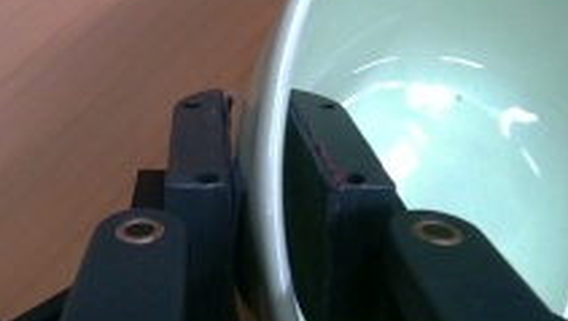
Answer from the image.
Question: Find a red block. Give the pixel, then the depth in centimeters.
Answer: The camera can't see the red block from here.

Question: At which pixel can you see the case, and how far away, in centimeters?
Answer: I can't spot any case.

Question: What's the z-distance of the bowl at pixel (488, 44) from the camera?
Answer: approximately 13.8 cm

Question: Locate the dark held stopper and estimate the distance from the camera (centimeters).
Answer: I can't spot any dark held stopper.

